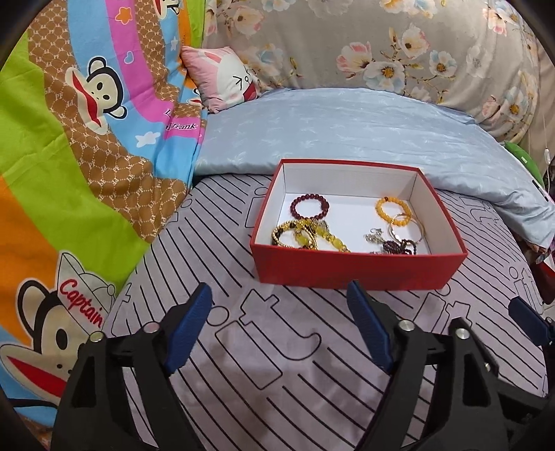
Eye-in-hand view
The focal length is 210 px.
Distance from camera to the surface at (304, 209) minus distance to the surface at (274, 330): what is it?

13.4 cm

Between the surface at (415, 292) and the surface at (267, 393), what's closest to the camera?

The surface at (267, 393)

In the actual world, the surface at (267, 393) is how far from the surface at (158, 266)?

21.7 cm

